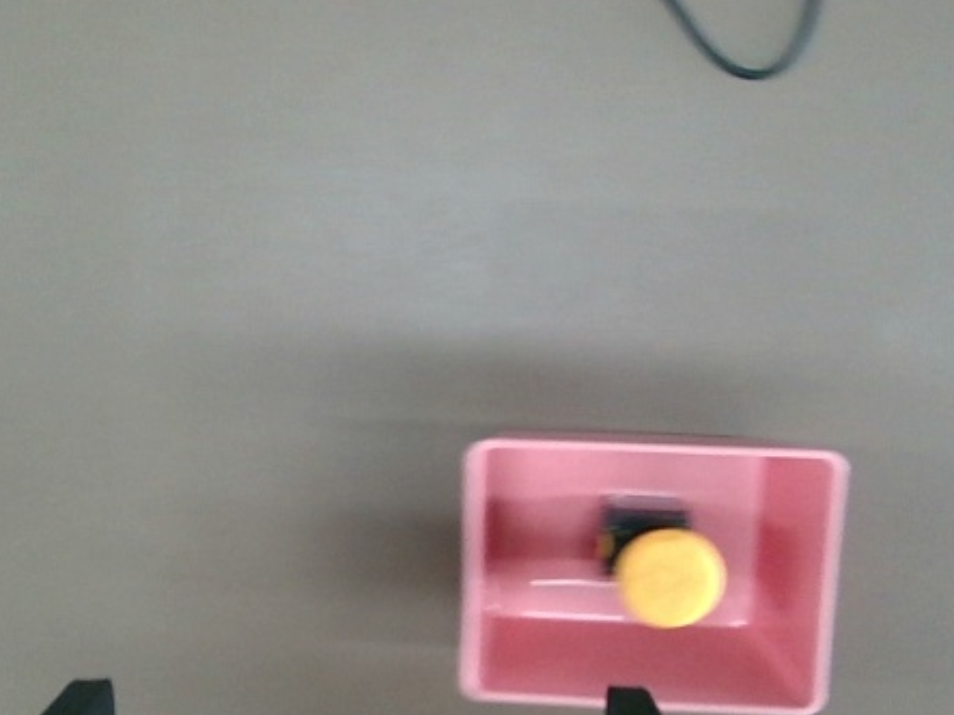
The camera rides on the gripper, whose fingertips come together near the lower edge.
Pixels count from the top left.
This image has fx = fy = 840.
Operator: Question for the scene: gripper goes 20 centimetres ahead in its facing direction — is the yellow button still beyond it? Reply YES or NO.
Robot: NO
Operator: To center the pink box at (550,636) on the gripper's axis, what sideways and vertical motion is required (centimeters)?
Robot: Move 7.3 centimetres right and 7.6 centimetres down.
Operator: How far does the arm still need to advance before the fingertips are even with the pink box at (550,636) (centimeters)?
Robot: About 22.1 centimetres along the axis.
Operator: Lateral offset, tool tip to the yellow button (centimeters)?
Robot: Just about 10.6 centimetres right.
